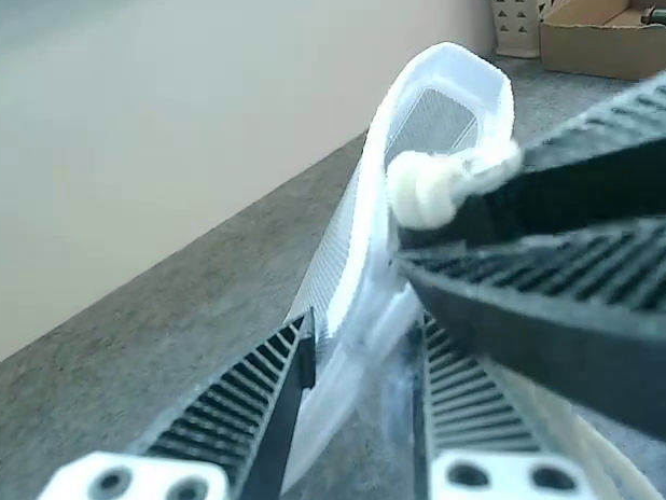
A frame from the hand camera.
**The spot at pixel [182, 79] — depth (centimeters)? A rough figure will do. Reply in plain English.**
I'd say 43 cm.

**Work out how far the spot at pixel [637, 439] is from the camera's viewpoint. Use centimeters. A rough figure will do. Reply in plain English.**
Its depth is about 23 cm.

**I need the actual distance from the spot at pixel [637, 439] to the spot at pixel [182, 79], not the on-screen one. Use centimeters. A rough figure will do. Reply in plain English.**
41 cm

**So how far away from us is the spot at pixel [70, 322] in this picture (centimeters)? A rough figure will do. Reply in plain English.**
Roughly 44 cm from the viewpoint.

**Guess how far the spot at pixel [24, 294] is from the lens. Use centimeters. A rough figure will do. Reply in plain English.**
42 cm from the camera.

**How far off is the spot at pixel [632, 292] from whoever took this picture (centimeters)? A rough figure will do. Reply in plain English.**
The spot at pixel [632, 292] sits about 6 cm away.

